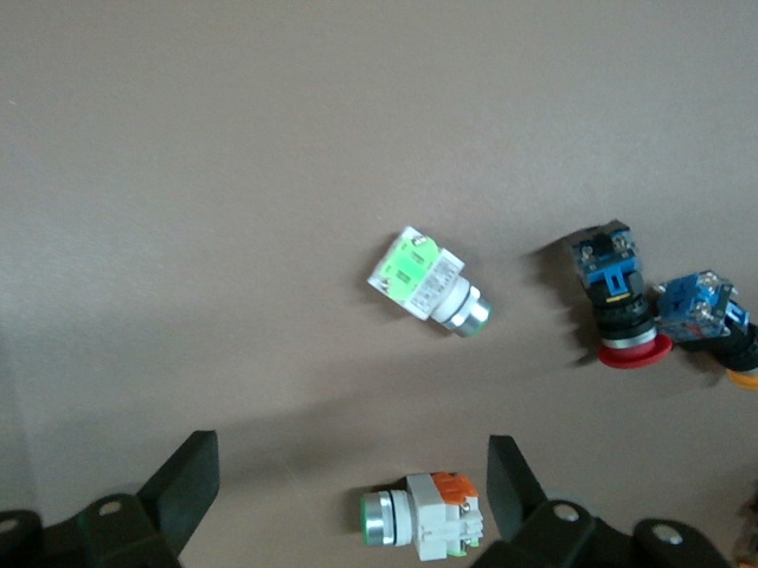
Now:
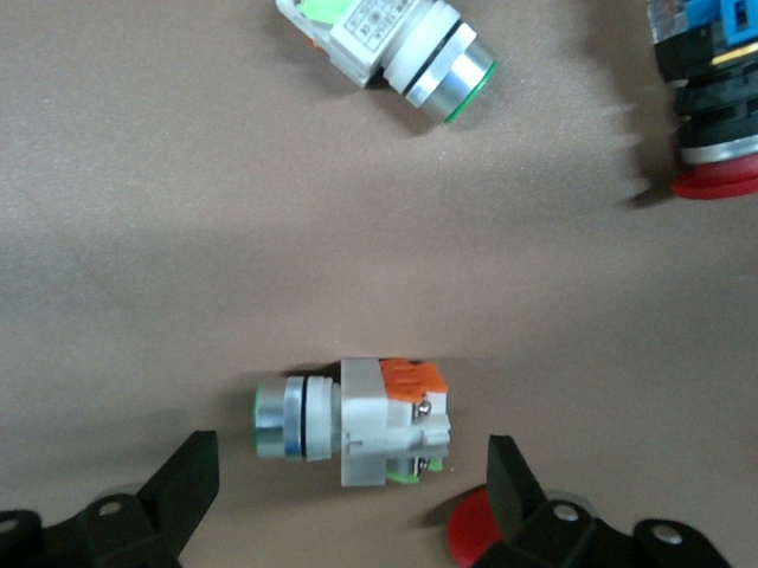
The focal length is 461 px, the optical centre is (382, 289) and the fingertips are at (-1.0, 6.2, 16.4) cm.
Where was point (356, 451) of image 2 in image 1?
[428, 538]
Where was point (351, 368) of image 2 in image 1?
[415, 482]
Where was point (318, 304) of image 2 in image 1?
[390, 442]
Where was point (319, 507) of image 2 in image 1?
out of view
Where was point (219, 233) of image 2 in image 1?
[331, 406]
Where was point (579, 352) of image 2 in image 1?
[556, 458]
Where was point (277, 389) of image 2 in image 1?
[375, 501]
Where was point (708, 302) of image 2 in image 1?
[633, 422]
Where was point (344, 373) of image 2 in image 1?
[411, 486]
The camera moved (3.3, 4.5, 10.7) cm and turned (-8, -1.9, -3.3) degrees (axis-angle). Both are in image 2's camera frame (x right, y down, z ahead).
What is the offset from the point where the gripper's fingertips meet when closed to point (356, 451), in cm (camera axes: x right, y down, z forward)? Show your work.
Same point in image 1: (428, 538)
Lens distortion: small
Corrected for the turn = (428, 538) rotated by (8, 1.9, 3.3) degrees = (428, 463)
Disparity in x = 428 - 356 = 72 px
Pixels from centre = 428 - 382 = 46 px
Depth = (focal length * move right - pixels from centre * move ahead) / disparity = (461 * 3.3 - 46 * 10.7) / 72 = (1521.3 - 492.2) / 72 = 1029.1 / 72 = 14.3 cm
Right of the camera = (x - centre x) * depth / focal length = (356 - 382) * 14.3 / 461 = -0.8 cm
Down from the camera = (y - centre y) * depth / focal length = (451 - 289) * 14.3 / 461 = 5.0 cm
Offset = (right, down, depth) - fingertips = (-0.8, 5.0, 14.3) - (-1.0, 6.2, 16.4) = (0.2, -1.2, -2.1) cm
Would the fingertips close on that exact spot? maybe
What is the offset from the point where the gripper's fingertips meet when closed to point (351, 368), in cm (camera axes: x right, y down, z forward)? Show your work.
Same point in image 1: (415, 482)
Lens distortion: small
Corrected for the turn = (415, 482) rotated by (8, 1.9, 3.3) degrees = (420, 412)
Disparity in x = 420 - 351 = 69 px
Pixels from centre = 420 - 382 = 38 px
Depth = (focal length * move right - pixels from centre * move ahead) / disparity = (461 * 3.3 - 38 * 10.7) / 69 = (1521.3 - 406.6) / 69 = 1114.7 / 69 = 16.2 cm
Right of the camera = (x - centre x) * depth / focal length = (351 - 382) * 16.2 / 461 = -1.1 cm
Down from the camera = (y - centre y) * depth / focal length = (368 - 289) * 16.2 / 461 = 2.8 cm
Offset = (right, down, depth) - fingertips = (-1.1, 2.8, 16.2) - (-1.0, 6.2, 16.4) = (-0.1, -3.4, -0.2) cm
Would the fingertips close on that exact spot? no
